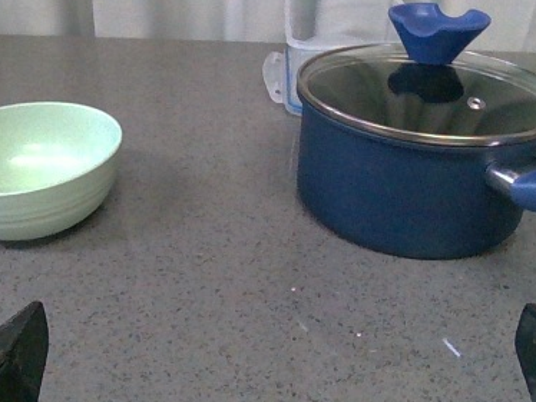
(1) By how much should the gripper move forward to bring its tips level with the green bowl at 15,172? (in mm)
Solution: 311 mm
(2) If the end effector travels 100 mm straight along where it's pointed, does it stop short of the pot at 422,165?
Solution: yes
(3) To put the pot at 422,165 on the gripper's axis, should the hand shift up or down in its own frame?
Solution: down
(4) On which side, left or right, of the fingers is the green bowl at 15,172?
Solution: left
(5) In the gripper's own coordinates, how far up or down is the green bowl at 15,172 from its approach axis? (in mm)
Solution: 138 mm down
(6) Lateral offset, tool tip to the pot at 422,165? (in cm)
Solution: 10.5 cm right
